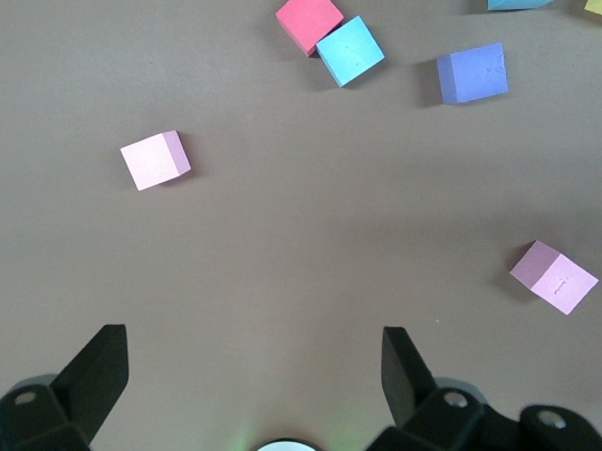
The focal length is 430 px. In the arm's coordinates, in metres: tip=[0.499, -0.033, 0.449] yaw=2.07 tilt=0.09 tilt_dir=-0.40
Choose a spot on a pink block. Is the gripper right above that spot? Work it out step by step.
Pink block: at (308, 16)
Spot straight below the gripper: (297, 185)
Gap right in the image ≈ 0.021 m
Gap up in the image ≈ 0.213 m
Image right, in the arm's axes = (cos(yaw), sin(yaw)) = (cos(2.07), sin(2.07)) = (-0.479, 0.878)
Image up, in the arm's axes = (-sin(yaw), cos(yaw)) = (-0.878, -0.479)
Move = gap right · image right + gap up · image up = 0.021 · (-0.479, 0.878) + 0.213 · (-0.878, -0.479) = (-0.197, -0.084) m
New position = tip + move = (0.499, -0.033) + (-0.197, -0.084) = (0.302, -0.117) m
Length of the move = √((-0.197)² + (-0.084)²) = 0.214 m
Lined up (within 0.02 m)? 0.214 ≥ 0.02, so no
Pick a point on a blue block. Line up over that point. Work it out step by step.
Blue block: at (349, 49)
Spot straight below the gripper: (297, 185)
Gap right in the image ≈ 0.068 m
Gap up in the image ≈ 0.173 m
Image right, in the arm's axes = (cos(yaw), sin(yaw)) = (cos(2.07), sin(2.07)) = (-0.479, 0.878)
Image up, in the arm's axes = (-sin(yaw), cos(yaw)) = (-0.878, -0.479)
Move = gap right · image right + gap up · image up = 0.068 · (-0.479, 0.878) + 0.173 · (-0.878, -0.479) = (-0.184, -0.023) m
New position = tip + move = (0.499, -0.033) + (-0.184, -0.023) = (0.315, -0.056) m
Length of the move = √((-0.184)² + (-0.023)²) = 0.185 m
Lined up before the move (within 0.02 m)? 0.185 ≥ 0.02, so no
